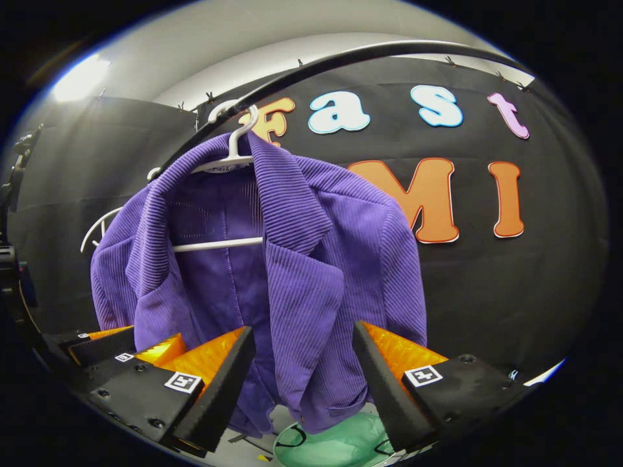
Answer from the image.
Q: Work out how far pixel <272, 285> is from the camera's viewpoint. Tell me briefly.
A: Its depth is about 0.201 m.
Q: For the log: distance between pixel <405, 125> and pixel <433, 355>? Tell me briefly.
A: Around 0.811 m.
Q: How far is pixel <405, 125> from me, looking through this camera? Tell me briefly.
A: Depth: 0.622 m.
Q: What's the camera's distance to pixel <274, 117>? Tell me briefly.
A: The camera is 0.779 m from pixel <274, 117>.
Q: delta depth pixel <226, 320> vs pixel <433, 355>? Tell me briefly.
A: Around 0.170 m deeper.
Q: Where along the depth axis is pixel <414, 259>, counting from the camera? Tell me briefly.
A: Maybe 0.210 m.
